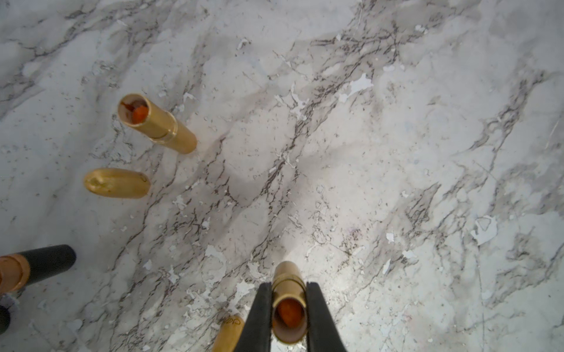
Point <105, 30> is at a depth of 15.6 cm.
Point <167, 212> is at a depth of 14.9 cm.
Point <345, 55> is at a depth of 16.7 cm.
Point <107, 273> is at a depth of 14.4 cm.
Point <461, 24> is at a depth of 17.5 cm.
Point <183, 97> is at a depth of 15.6 cm.
